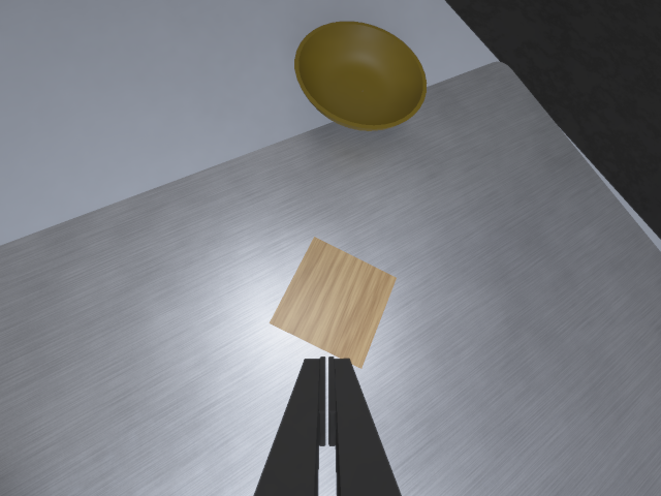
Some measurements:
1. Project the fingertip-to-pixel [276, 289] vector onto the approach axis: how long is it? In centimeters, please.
8.5 cm
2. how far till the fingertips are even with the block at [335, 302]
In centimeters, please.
4.6 cm
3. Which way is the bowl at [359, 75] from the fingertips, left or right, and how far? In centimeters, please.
2.7 cm right
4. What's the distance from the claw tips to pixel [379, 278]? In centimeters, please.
6.1 cm
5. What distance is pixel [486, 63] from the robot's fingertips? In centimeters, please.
30.9 cm
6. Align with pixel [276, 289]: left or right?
left
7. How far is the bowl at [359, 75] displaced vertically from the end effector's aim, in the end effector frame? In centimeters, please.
10.9 cm up
